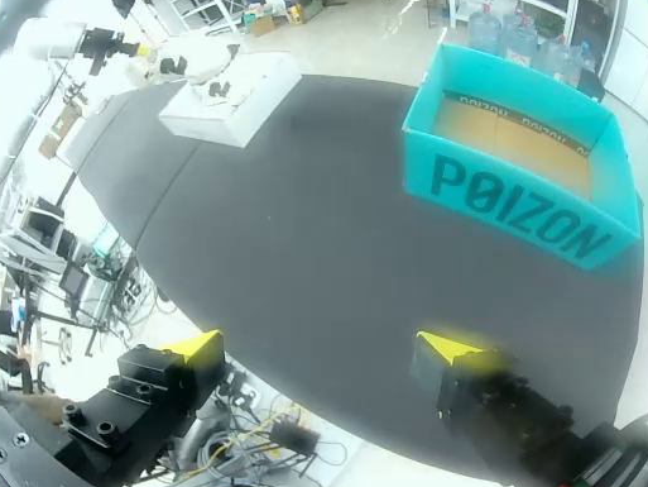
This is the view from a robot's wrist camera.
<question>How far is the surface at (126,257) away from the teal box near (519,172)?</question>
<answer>approx 216.5 centimeters</answer>
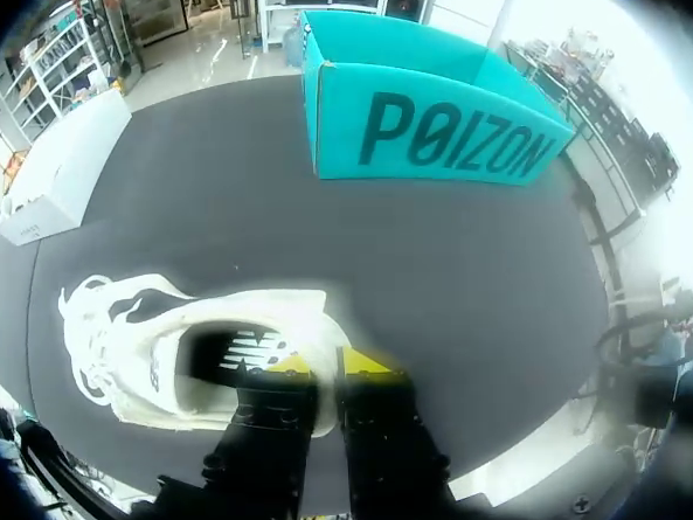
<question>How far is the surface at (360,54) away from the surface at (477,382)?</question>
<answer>approx 56.2 centimeters</answer>
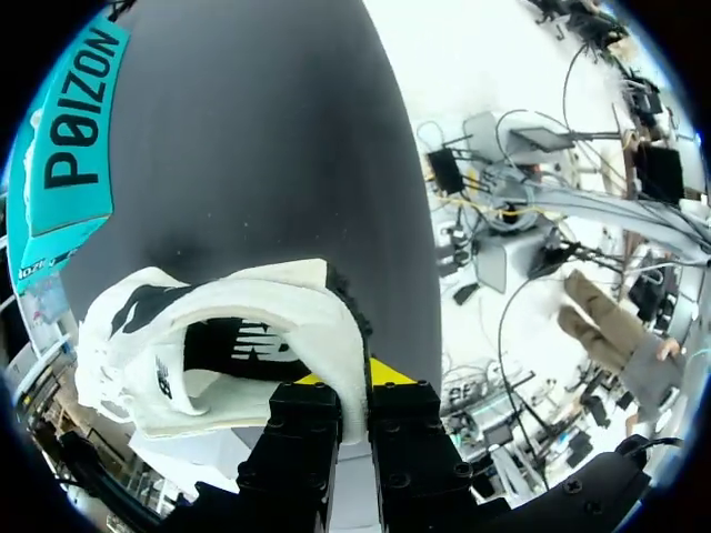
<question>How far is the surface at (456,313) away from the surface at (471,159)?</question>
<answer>approx 82.4 centimeters</answer>
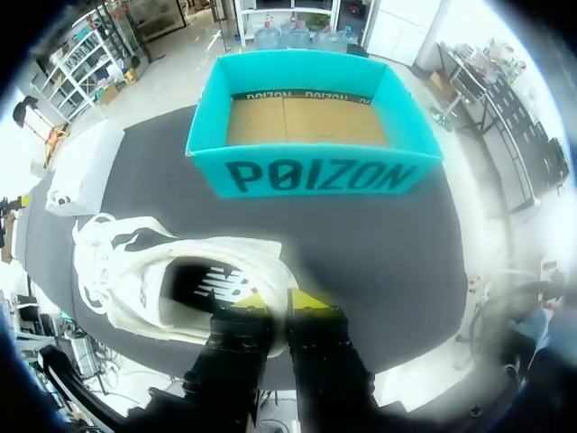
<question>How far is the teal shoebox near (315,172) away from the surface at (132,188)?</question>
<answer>approx 45.0 centimeters</answer>
